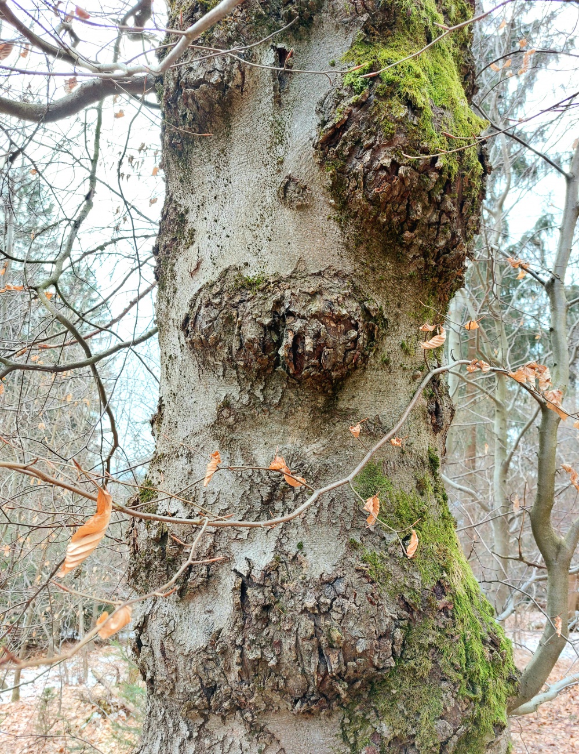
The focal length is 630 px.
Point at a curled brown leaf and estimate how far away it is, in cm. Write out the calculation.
Pixel: (88, 535)
Endpoints: (61, 577), (110, 495)
Size in the image = √((110 - 61)² + (577 - 495)²) = 96 px
Actual size ≈ 7.7 cm
Distance = focal length · actual size / size in the image = 630 · 7.7 / 96 = 50.5 cm
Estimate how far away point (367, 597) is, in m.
0.717
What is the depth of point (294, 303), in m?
0.765
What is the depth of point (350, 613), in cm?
70.8
